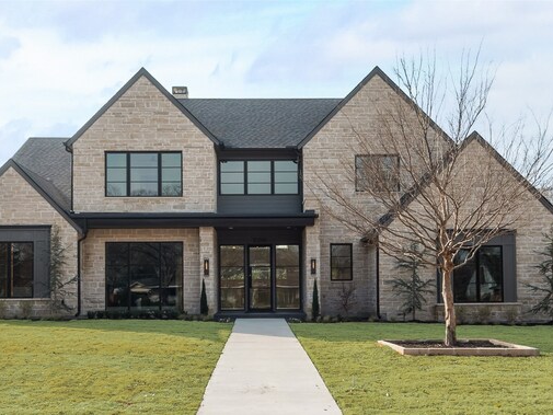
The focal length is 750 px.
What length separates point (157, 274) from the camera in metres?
25.4

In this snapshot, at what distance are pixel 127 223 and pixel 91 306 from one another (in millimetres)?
3094

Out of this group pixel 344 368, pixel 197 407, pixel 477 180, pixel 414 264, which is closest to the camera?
pixel 197 407

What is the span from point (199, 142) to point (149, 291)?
5367mm

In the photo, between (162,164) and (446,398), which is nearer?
(446,398)

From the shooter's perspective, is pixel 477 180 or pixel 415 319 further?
pixel 415 319

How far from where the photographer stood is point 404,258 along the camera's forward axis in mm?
23764

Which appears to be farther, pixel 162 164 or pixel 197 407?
pixel 162 164

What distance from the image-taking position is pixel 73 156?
25265 millimetres

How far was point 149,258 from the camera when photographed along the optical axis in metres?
25.5

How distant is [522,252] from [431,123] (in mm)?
9097

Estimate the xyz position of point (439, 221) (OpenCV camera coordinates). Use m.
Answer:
(3.40, 0.30, 15.62)

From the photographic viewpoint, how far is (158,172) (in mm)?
25513

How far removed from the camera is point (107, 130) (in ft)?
83.3

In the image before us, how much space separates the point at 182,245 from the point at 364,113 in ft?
25.6

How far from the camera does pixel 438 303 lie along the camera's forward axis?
78.7 feet

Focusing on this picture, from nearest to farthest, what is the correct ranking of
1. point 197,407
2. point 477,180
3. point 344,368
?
1. point 197,407
2. point 344,368
3. point 477,180

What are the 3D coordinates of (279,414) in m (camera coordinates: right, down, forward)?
(0.04, 2.58, 9.29)

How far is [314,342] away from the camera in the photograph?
55.2ft

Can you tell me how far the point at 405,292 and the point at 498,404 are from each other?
14314mm

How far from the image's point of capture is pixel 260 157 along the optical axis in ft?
87.8

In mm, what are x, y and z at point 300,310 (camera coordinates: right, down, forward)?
(853, 3650, 26462)

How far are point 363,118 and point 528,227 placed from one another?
6.59 metres
